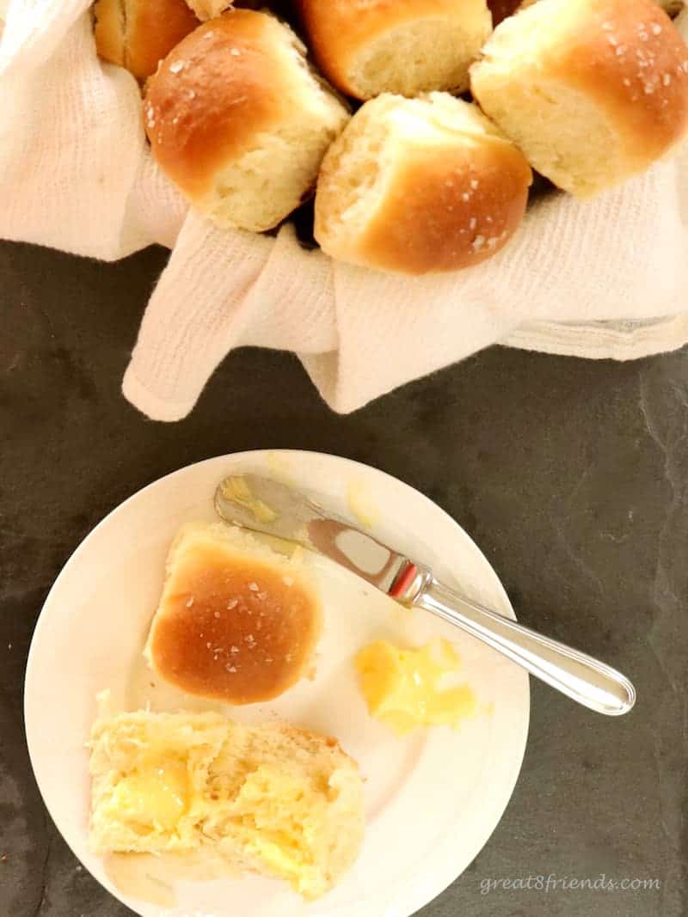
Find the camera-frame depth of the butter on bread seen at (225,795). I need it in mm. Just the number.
478
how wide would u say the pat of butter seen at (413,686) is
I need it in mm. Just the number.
49
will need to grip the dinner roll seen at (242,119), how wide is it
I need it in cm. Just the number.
7
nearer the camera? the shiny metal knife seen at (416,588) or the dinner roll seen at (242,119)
dinner roll
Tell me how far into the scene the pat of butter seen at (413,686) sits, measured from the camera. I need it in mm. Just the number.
482
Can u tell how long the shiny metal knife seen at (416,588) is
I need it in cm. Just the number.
18
